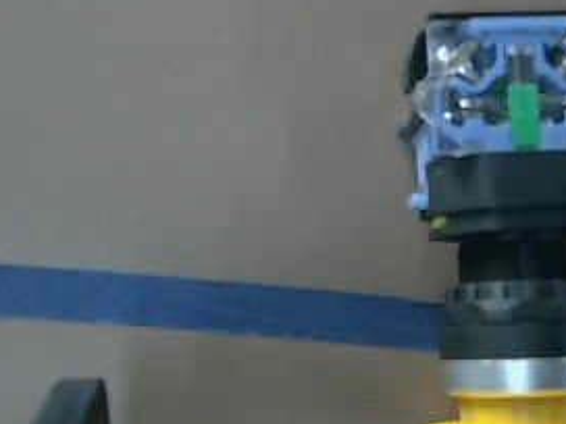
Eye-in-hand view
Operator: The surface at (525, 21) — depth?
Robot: 16.4cm.
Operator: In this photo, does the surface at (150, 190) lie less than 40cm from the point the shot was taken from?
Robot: Yes.
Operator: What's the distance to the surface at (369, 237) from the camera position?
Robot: 18.9cm.
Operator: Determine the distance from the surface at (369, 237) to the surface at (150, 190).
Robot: 4.3cm.
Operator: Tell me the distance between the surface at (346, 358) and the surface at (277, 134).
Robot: 4.5cm.
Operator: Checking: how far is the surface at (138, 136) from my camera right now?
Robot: 18.9cm.
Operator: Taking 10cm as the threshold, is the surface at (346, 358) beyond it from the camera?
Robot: Yes.
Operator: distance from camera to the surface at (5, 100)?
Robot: 18.9cm.
